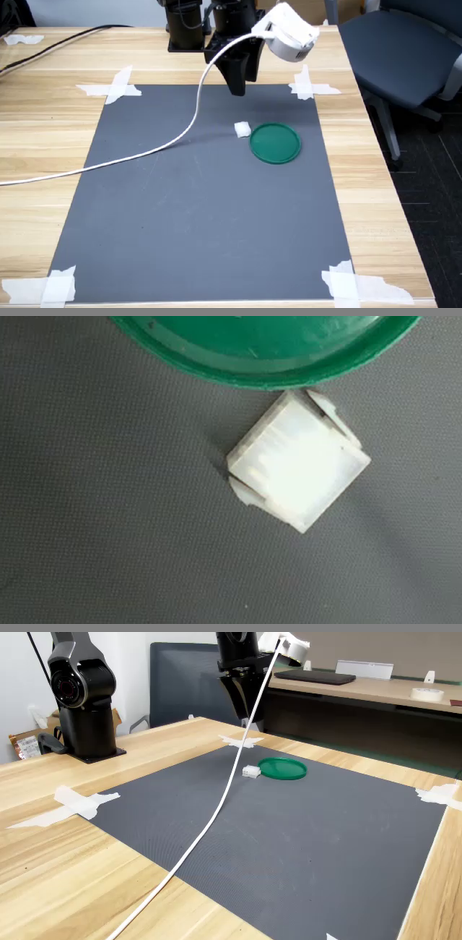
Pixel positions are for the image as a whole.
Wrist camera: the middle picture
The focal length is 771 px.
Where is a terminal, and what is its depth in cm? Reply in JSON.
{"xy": [298, 461], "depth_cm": 18.0}
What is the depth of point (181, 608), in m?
0.198
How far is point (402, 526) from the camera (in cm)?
19.9
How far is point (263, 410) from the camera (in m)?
0.184
